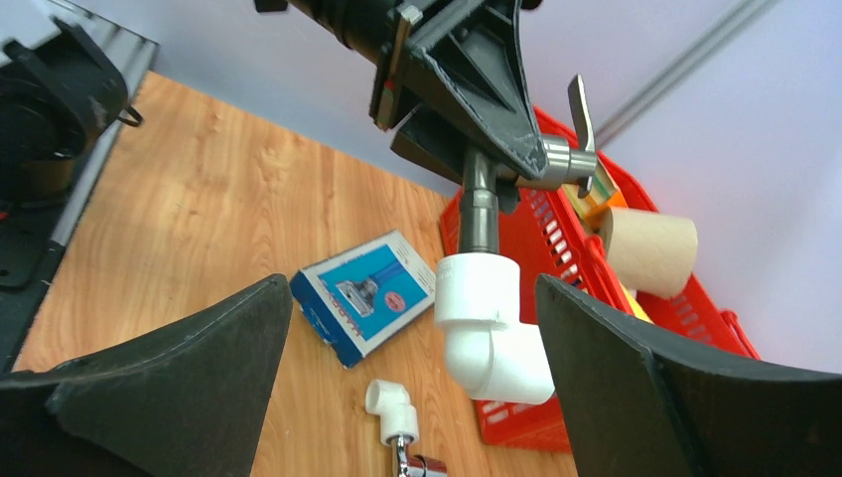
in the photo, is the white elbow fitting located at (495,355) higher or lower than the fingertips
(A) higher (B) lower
B

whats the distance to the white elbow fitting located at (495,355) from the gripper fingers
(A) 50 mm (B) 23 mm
A

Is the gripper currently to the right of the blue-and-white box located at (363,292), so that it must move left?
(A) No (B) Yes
B

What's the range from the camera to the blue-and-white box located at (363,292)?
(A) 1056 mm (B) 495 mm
B

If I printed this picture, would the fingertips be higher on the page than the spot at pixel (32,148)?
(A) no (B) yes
A

